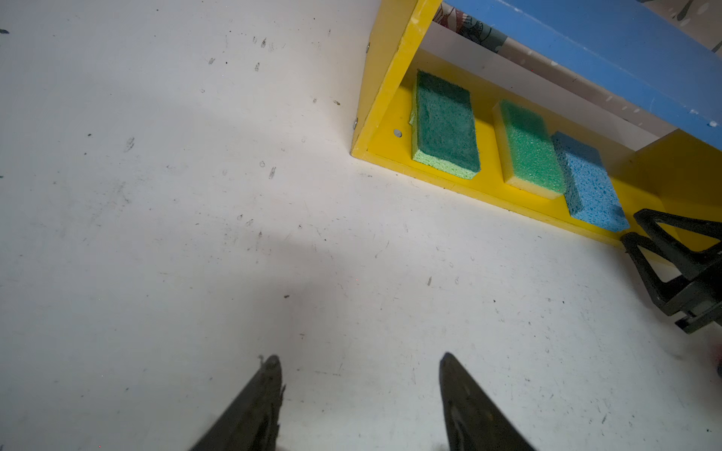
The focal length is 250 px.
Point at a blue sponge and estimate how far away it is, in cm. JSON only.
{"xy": [592, 201], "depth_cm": 30.4}
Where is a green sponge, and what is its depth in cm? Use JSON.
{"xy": [445, 147], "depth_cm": 24.8}
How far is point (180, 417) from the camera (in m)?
0.134
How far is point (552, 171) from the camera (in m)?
0.291
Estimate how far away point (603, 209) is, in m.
0.303
